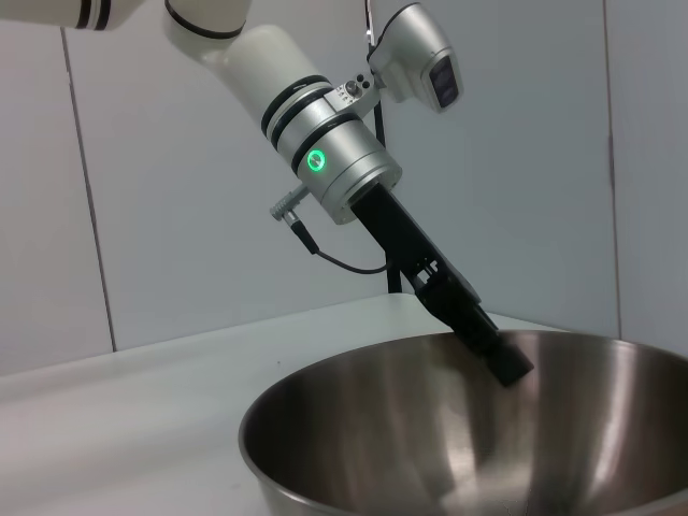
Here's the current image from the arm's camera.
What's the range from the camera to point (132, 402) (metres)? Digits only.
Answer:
0.626
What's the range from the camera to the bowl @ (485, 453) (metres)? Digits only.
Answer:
0.382
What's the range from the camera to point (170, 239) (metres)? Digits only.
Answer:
0.850
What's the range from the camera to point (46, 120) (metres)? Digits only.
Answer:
0.776
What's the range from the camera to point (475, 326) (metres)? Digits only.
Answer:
0.383
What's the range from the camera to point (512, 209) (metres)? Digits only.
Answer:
0.745
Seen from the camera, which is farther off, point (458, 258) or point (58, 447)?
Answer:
point (458, 258)
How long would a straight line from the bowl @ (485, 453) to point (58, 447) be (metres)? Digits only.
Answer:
0.350
